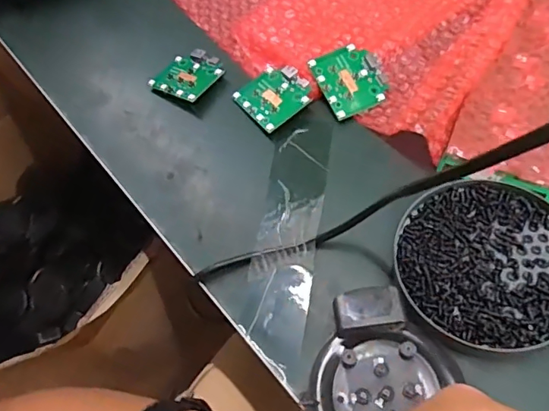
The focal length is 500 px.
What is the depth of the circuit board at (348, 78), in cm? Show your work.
Opposite edges: (335, 49), (365, 112)
Real size ≈ 5.7 cm
Size in the image = √((365 - 335)² + (112 - 49)²) = 70 px
Distance = focal length × real size / size in the image = 500 × 5.7 / 70 = 40.7 cm
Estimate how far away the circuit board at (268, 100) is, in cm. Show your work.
Opposite edges: (253, 120), (306, 79)
Real size ≈ 5.6 cm
Size in the image = √((306 - 253)² + (120 - 79)²) = 67 px
Distance = focal length × real size / size in the image = 500 × 5.6 / 67 = 41.8 cm
